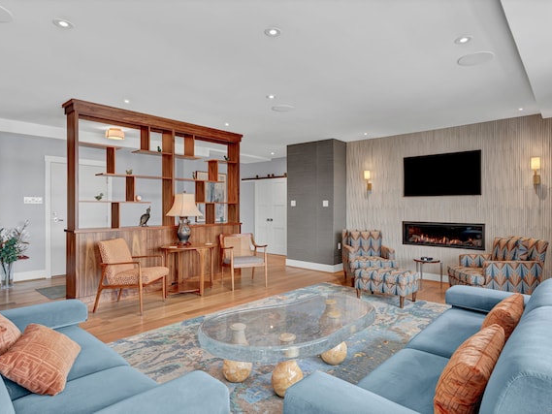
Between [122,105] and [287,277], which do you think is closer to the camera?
[122,105]

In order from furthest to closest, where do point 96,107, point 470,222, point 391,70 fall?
point 470,222
point 96,107
point 391,70

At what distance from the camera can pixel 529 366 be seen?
0.90 metres

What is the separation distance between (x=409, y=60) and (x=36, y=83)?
3.90 meters

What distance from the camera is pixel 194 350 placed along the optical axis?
2924 mm

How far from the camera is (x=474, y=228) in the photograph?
526cm

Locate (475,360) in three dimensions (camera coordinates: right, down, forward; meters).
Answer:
(0.71, 0.55, 1.19)

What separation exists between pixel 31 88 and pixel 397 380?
15.2ft

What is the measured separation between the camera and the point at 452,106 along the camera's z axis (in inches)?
172

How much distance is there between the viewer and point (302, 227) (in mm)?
6938

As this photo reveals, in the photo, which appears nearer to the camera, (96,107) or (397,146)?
(96,107)

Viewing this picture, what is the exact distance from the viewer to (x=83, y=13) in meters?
2.42

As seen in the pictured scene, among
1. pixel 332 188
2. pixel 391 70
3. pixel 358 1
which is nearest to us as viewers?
pixel 358 1

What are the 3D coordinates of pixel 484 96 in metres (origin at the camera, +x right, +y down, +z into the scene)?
(2.49, -1.32, 3.97)

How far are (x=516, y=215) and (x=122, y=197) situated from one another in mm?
6944

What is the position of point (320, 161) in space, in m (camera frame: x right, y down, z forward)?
(0.89, -0.90, 6.70)

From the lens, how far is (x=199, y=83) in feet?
12.2

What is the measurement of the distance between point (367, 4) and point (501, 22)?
103cm

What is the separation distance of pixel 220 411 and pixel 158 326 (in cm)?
255

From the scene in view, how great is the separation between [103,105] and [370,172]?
4.58m

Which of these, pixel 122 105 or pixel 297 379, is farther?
pixel 122 105

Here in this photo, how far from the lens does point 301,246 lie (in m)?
6.95

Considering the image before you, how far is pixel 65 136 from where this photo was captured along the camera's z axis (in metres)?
5.92
